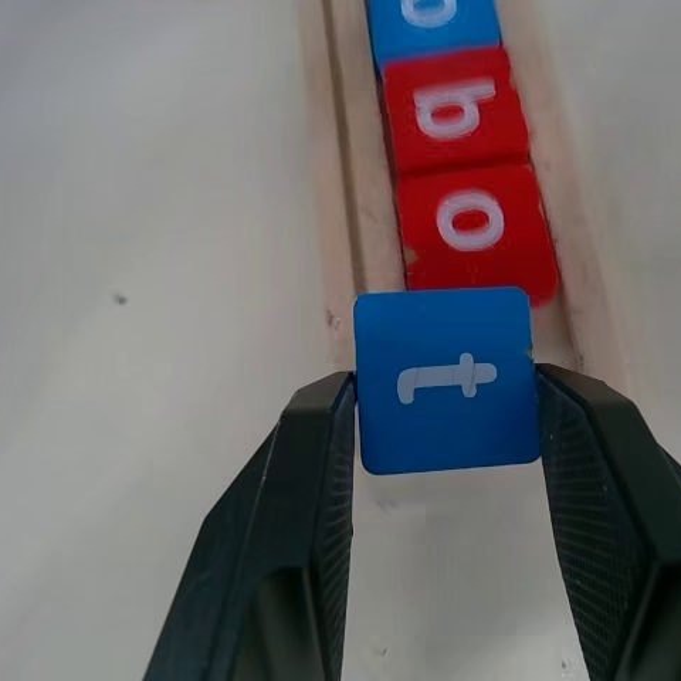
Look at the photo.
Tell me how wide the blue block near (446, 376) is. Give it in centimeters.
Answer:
To grasp the blue block near (446, 376), the gripper must open about 3.0 centimeters.
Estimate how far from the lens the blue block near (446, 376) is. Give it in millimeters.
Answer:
The blue block near (446, 376) appears at a camera distance of 95 millimeters.
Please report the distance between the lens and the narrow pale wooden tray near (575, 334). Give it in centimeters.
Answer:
The camera is separated from the narrow pale wooden tray near (575, 334) by 12.0 centimeters.
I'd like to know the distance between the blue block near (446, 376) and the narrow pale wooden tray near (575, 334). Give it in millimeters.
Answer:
The real-world distance between the blue block near (446, 376) and the narrow pale wooden tray near (575, 334) is approximately 39 millimeters.
